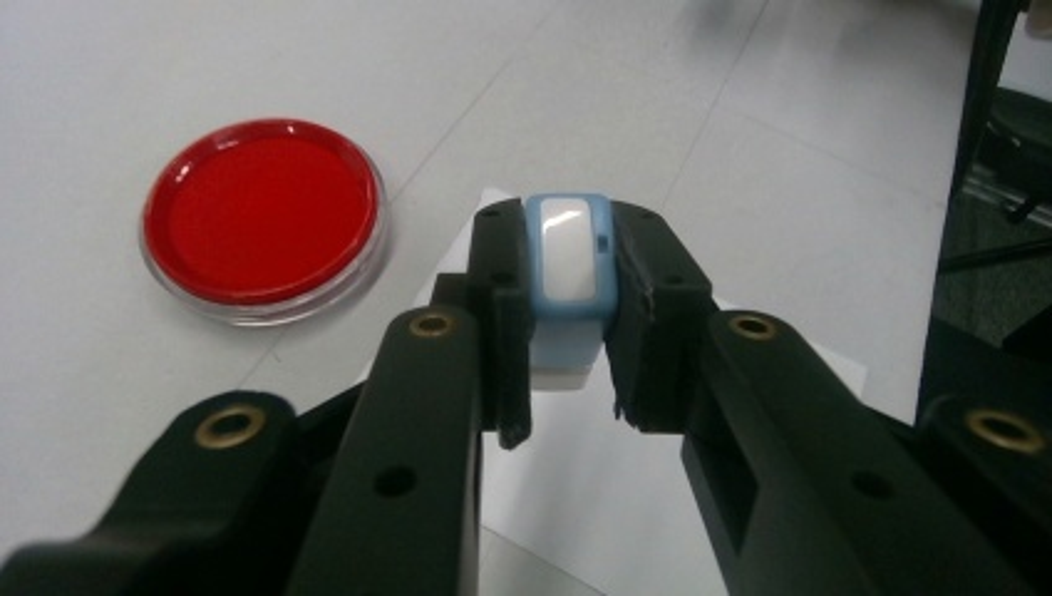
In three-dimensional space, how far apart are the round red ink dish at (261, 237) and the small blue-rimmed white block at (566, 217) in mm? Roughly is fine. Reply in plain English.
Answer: ~121 mm
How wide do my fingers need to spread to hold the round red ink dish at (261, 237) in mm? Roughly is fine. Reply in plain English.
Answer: 76 mm wide.
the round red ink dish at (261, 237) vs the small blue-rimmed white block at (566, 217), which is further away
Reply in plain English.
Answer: The round red ink dish, by depth.
